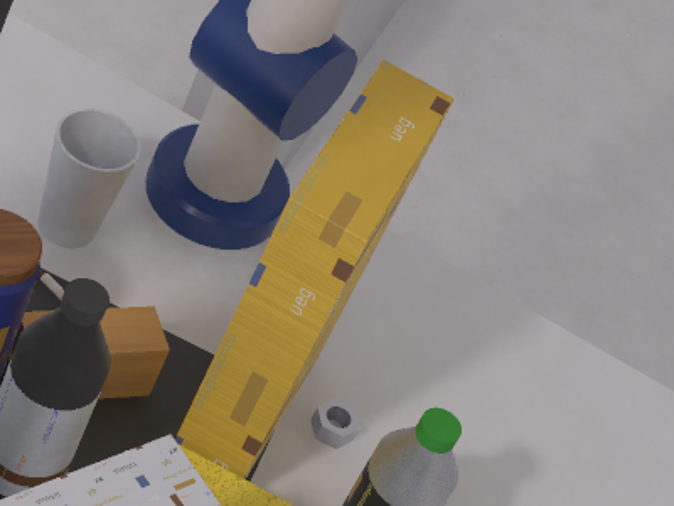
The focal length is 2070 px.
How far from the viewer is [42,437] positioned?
140.7 cm

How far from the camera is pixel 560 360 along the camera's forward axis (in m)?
1.76

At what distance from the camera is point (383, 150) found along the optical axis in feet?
4.58

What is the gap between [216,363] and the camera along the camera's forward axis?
4.760ft

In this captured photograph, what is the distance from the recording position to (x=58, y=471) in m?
1.45

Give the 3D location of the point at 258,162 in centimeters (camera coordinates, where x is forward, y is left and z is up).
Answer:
(167.6, 6.4, 7.3)

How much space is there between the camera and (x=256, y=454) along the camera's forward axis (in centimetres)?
150.7

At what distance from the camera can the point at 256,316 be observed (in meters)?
1.41

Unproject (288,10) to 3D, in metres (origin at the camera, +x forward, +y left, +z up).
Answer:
(1.559, 0.036, 0.183)

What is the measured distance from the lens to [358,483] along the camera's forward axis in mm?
1501

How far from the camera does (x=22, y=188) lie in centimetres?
168.4
